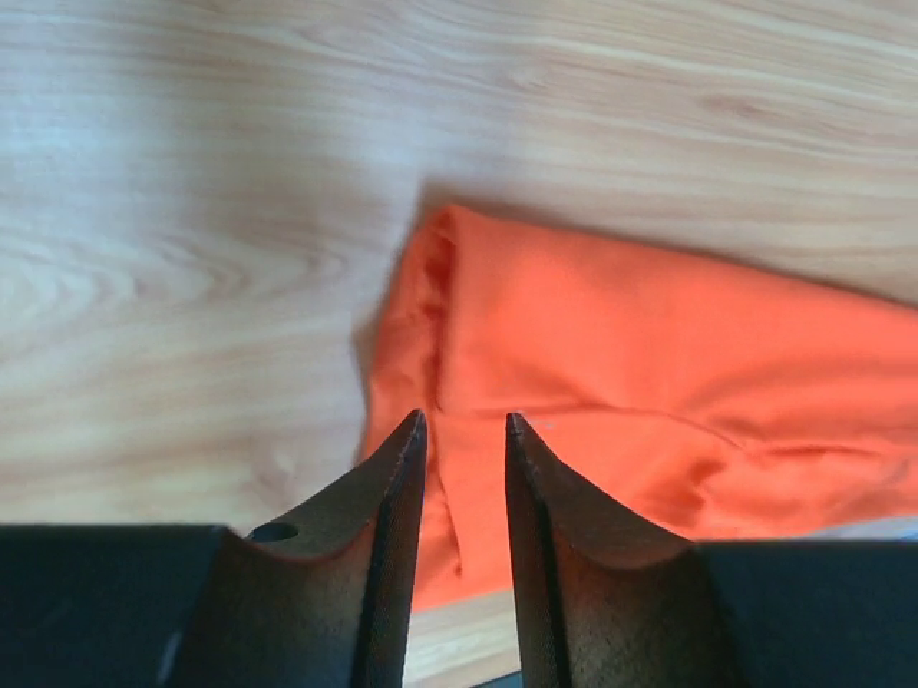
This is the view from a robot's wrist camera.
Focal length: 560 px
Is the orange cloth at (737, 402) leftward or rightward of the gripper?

right

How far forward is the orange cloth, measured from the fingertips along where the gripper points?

8.8 centimetres

